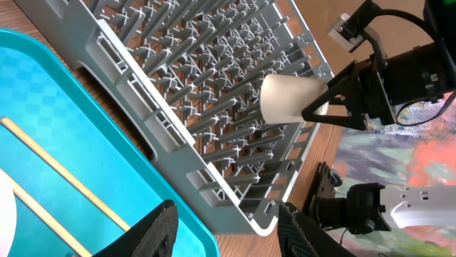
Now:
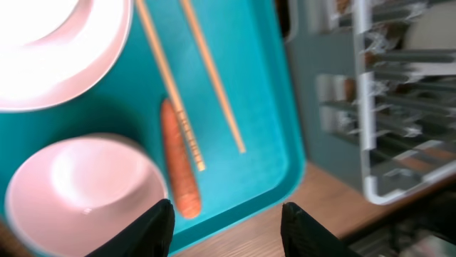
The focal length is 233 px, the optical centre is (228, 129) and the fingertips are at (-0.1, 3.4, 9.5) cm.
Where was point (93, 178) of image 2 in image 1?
out of view
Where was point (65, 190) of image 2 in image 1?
out of view
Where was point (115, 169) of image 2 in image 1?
out of view
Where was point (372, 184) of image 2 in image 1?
[257, 224]
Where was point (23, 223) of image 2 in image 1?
out of view
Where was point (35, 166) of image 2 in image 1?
out of view
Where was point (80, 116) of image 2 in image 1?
out of view
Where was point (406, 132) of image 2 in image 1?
[255, 179]
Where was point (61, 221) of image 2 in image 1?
out of view
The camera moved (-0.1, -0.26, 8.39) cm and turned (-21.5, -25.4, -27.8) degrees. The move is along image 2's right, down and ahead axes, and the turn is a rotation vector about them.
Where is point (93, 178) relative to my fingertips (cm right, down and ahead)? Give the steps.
In image 1: out of view, so can't triangulate
Estimated depth ≈ 22.2 cm
Right of the camera ≈ -13.0 cm
Down from the camera ≈ 4.8 cm
Offset = (right, down, depth) - fingertips = (-13.0, 4.8, 22.2) - (-0.1, 3.4, 9.5) = (-12.9, 1.4, 12.7) cm
Would closing now pinch that exact spot? no
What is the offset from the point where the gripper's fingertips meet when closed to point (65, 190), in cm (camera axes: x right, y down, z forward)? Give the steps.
In image 1: out of view, so can't triangulate
Estimated depth ≈ 21.7 cm
Right of the camera ≈ -15.4 cm
Down from the camera ≈ 5.8 cm
Offset = (right, down, depth) - fingertips = (-15.4, 5.8, 21.7) - (-0.1, 3.4, 9.5) = (-15.3, 2.4, 12.2) cm
Would closing now pinch that exact spot? no
